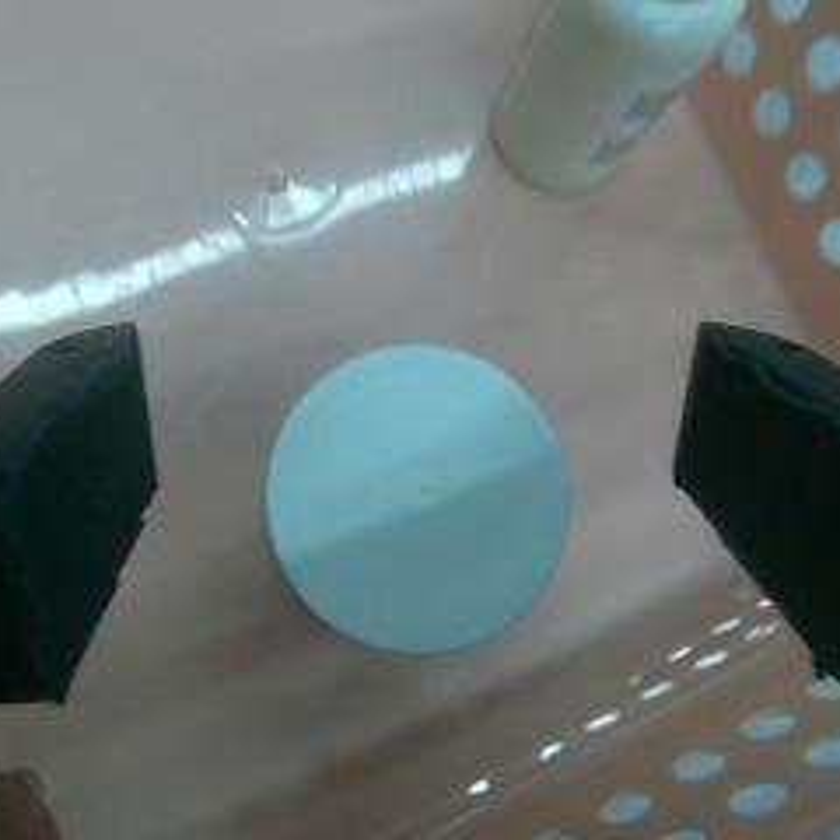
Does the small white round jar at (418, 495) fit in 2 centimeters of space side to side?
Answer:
Nope
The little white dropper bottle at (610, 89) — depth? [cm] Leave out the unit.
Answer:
13.4
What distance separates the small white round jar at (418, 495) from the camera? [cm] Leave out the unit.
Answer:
9.9
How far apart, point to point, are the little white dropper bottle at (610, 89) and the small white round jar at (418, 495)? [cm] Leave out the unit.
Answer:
8.5
